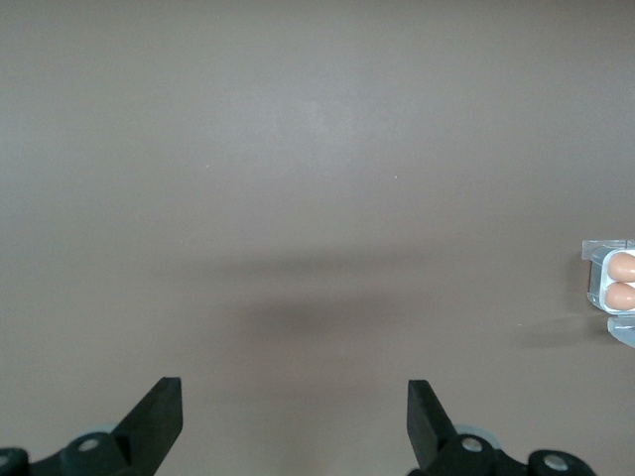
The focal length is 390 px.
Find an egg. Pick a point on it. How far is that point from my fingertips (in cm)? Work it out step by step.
Where the fingertips would meet: pixel (296, 387), depth ≈ 16.4 cm
Egg: pixel (620, 267), depth ≈ 55.1 cm
Forward = object depth - fingertip depth = 55.1 - 16.4 = 38.7 cm
Right of the fingertips ≈ 44.4 cm
Down from the fingertips ≈ -2.6 cm
Distance = √(forward² + right² + down²) = √(38.7² + 44.4² + (-2.6)²) = 59.0 cm
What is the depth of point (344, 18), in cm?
52.7
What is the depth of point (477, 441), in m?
0.103
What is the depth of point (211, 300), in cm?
59.1
